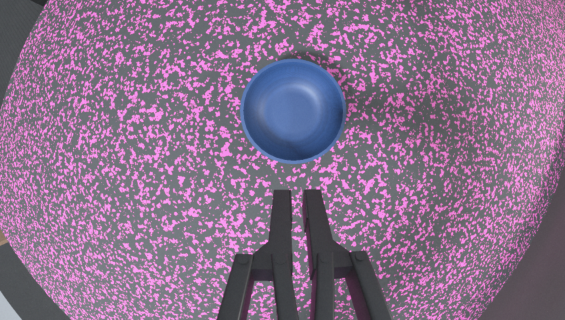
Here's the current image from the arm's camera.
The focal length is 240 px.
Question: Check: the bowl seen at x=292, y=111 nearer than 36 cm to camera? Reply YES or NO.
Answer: YES

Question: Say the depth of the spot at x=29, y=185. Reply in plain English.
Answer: The depth of the spot at x=29, y=185 is 23.8 cm.

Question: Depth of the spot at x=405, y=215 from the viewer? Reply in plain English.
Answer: The spot at x=405, y=215 has a depth from the camera of 24.7 cm.

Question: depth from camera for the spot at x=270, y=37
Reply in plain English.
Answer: Measured from the camera, the spot at x=270, y=37 is 22.6 cm away.

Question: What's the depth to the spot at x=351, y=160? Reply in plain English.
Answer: In this image, the depth of the spot at x=351, y=160 is roughly 24.0 cm.

